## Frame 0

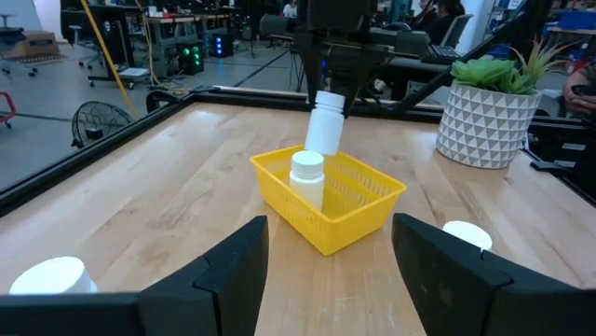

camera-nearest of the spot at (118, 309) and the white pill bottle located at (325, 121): The spot at (118, 309).
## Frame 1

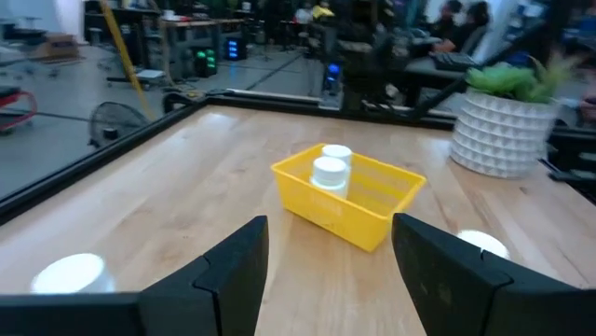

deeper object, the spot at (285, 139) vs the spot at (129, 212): The spot at (285, 139).
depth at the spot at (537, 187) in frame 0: 48.0 centimeters.
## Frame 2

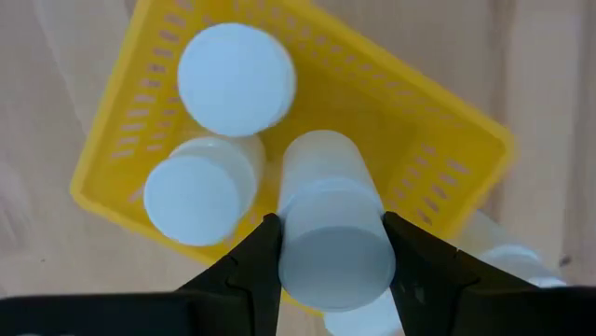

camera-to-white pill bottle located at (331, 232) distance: 8.2 centimeters.
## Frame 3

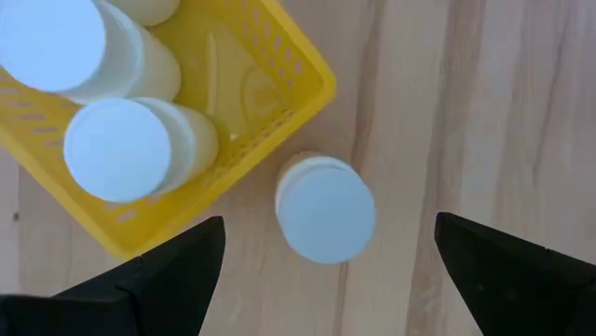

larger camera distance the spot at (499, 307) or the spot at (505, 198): The spot at (505, 198).
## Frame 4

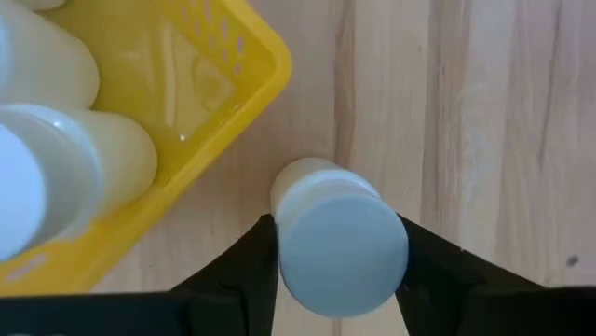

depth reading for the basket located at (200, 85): 14.1 centimeters.
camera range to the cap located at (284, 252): 7.9 centimeters.
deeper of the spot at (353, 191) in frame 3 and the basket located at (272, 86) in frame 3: The basket located at (272, 86) in frame 3.
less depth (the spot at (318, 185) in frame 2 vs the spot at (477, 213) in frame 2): The spot at (318, 185) in frame 2.
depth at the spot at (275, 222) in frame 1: 37.2 centimeters.
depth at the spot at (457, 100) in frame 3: 19.0 centimeters.
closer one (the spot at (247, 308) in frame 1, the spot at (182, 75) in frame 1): The spot at (247, 308) in frame 1.
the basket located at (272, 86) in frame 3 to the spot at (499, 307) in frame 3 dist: 15.0 centimeters.
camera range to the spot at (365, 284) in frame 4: 8.1 centimeters.
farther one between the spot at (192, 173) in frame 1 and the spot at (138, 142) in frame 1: The spot at (138, 142) in frame 1.
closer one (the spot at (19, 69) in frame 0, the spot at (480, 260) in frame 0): The spot at (480, 260) in frame 0.
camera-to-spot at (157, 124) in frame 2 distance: 15.7 centimeters.
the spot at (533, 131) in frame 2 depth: 18.6 centimeters.
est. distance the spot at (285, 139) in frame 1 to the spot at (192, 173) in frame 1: 21.6 centimeters.
